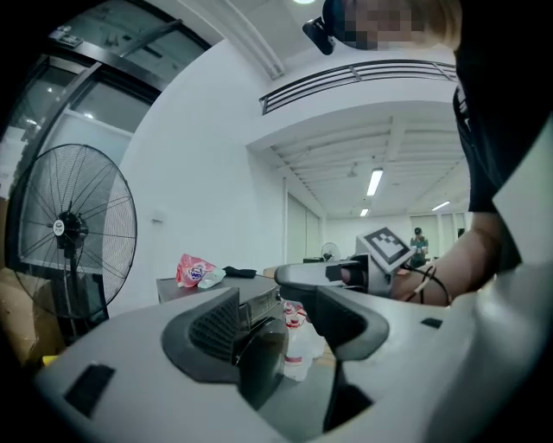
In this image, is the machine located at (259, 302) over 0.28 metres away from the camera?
yes
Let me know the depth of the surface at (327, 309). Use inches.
3.4
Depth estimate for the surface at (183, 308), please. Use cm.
6.2
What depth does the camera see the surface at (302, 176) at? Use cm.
296.4
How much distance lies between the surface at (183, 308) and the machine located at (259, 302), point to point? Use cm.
56.2
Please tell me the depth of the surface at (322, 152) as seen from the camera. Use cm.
211.4
